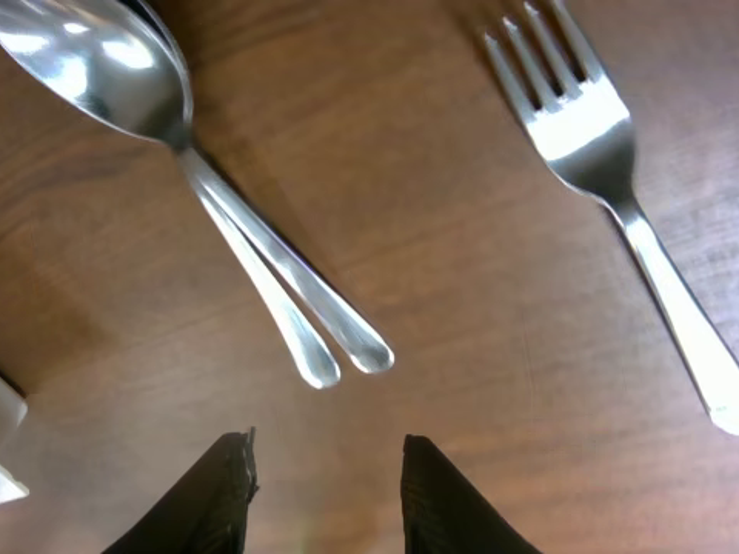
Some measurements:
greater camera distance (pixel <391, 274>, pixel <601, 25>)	Pixel <391, 274>.
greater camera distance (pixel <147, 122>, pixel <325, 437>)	Pixel <325, 437>.
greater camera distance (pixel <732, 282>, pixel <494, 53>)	Pixel <732, 282>.
